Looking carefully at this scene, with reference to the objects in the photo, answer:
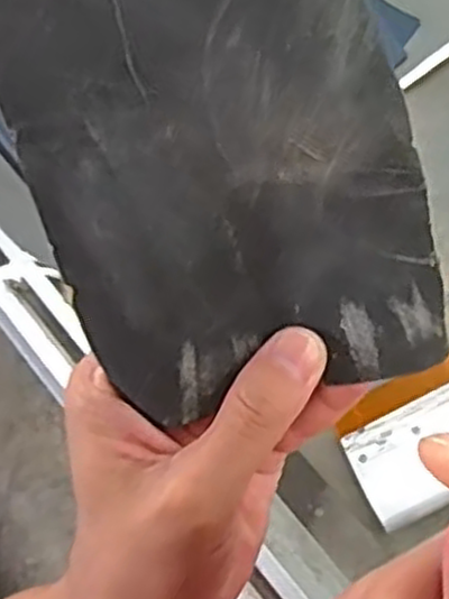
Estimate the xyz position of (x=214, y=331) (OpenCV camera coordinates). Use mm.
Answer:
(-2, 10, 257)

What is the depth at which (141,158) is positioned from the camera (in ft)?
0.785

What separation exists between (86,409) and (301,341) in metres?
0.070

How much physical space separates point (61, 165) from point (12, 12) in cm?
4.2

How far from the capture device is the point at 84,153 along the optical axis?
0.778 ft

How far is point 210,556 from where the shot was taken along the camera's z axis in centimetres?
24.5

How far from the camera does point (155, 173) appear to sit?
0.792 feet

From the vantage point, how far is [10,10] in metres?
0.225

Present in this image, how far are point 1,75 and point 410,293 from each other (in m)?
0.131

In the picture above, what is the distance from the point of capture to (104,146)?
238mm

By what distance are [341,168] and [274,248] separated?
0.104 feet

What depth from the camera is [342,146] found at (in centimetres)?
23.4

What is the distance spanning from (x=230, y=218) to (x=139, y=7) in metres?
0.064

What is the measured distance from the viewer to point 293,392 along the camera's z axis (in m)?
0.249

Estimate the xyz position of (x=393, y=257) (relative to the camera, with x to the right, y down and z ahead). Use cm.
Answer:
(5.1, -1.3, 24.2)

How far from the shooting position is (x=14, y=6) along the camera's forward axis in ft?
0.737

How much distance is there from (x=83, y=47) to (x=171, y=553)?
0.144m

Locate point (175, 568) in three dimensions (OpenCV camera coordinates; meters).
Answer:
(-0.013, 0.077, 0.242)
